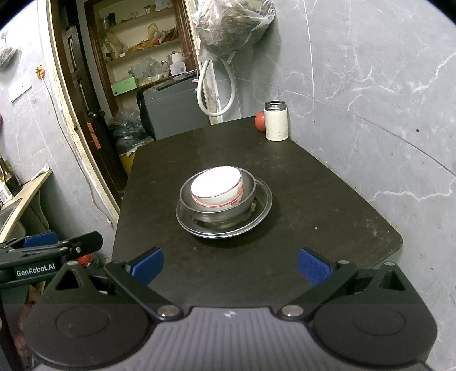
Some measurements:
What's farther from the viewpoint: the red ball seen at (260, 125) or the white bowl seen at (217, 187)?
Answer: the red ball
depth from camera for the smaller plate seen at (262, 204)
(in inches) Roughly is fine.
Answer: 14 in
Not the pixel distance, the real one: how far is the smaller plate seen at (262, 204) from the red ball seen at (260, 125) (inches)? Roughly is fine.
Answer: 14 in
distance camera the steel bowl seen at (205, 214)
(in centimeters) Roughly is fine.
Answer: 32 cm
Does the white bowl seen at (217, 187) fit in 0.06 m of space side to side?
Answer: no
